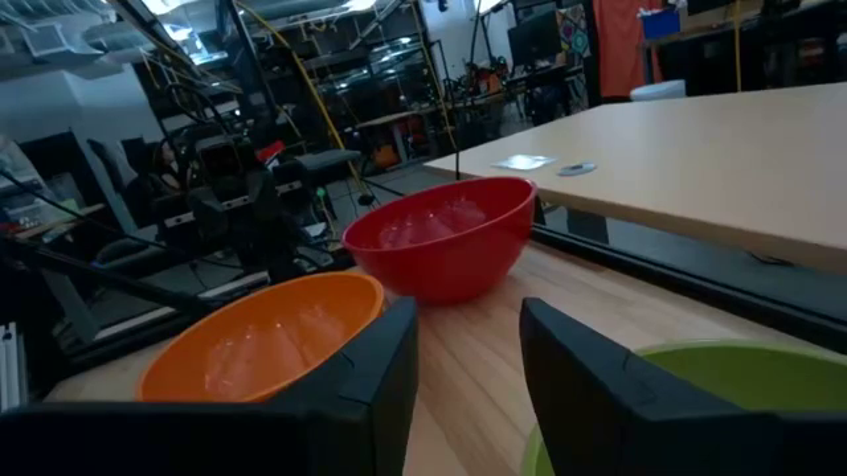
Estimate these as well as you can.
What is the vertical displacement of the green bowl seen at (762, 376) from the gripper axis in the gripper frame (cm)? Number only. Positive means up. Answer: -9.2
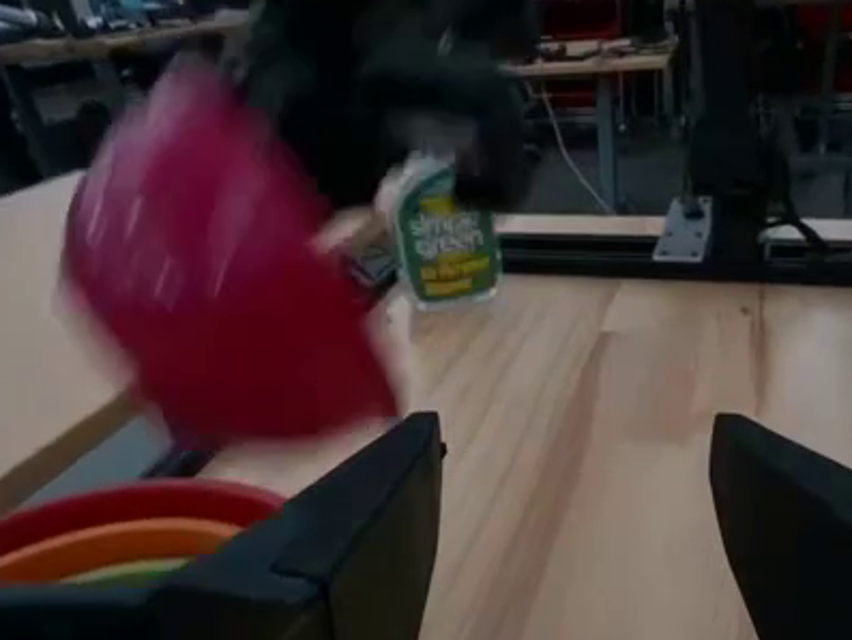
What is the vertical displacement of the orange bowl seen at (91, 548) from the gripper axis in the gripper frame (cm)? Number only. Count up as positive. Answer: -14.7
